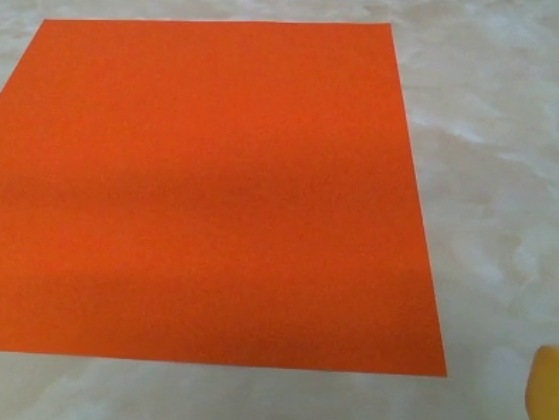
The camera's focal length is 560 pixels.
Prompt: Find the distance between the spot at (x=129, y=213) and the spot at (x=457, y=214). (in meters) Tell me briefly.
Response: Approximately 0.129 m.

Prompt: Which is the far one, the spot at (x=220, y=278) or the spot at (x=551, y=41)? Tell me briefly.
Response: I think the spot at (x=551, y=41).

Prompt: For this image, determine the depth of the spot at (x=129, y=213). (in meters) Tell me briefly.
Response: 0.220 m from the camera.

Prompt: the depth at the spot at (x=457, y=214)? (in meters) Tell me briefly.
Response: The camera is 0.222 m from the spot at (x=457, y=214).

Prompt: Guess how far the spot at (x=139, y=188) is from the lens. (in meters) Tell me briefly.
Response: The depth is 0.228 m.

Prompt: Find the depth of the spot at (x=223, y=264). (in meters) Tell me briefly.
Response: Its depth is about 0.206 m.

